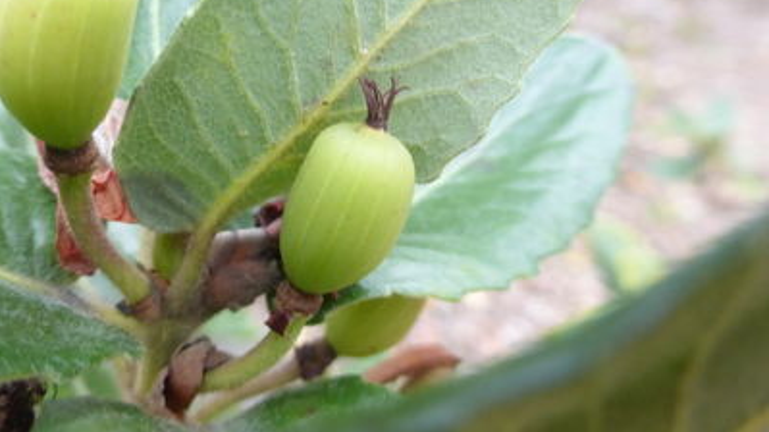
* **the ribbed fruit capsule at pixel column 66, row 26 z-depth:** 0.103 metres.
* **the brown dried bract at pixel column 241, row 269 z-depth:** 0.122 metres.
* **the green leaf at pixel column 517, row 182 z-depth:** 0.141 metres.
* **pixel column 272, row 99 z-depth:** 0.112 metres.
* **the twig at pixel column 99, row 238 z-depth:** 0.115 metres.
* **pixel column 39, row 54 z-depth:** 0.104 metres.
